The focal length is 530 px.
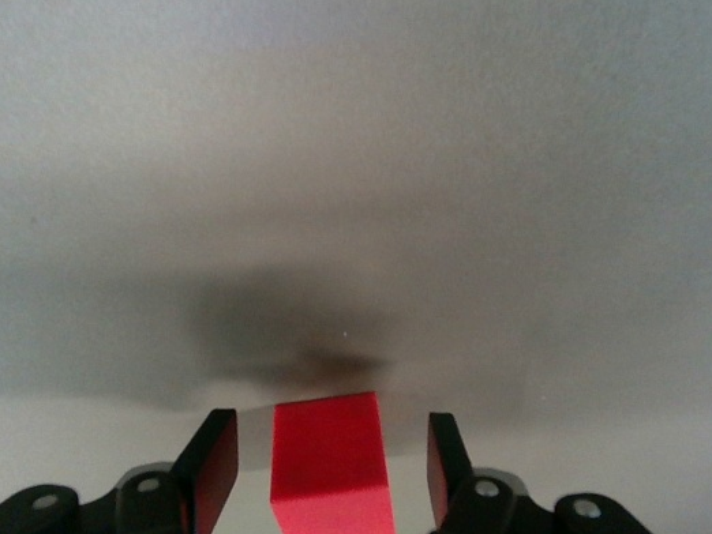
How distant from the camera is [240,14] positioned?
0.344 feet

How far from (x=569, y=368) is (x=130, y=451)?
15.5 centimetres

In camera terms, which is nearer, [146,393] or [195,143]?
[195,143]

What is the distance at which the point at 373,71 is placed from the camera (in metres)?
0.11

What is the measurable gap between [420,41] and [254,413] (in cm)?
13.0

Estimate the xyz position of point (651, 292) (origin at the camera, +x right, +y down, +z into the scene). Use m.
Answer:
(0.089, 0.008, 0.157)

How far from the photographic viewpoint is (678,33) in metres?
0.11

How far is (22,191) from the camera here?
125 millimetres

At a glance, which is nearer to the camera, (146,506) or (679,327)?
(146,506)

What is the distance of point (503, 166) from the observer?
12.9 centimetres

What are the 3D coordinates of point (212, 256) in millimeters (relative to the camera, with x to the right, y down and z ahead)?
(-38, -3, 141)

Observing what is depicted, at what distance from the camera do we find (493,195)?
0.440 ft

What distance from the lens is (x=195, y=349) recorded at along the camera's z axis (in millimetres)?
162

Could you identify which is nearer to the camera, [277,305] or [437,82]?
[437,82]

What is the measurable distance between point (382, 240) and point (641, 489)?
17.6cm

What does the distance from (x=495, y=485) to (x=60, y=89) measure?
0.13 meters

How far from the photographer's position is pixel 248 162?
0.409ft

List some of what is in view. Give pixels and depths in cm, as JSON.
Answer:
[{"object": "red cube", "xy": [330, 473], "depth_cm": 15.8}]
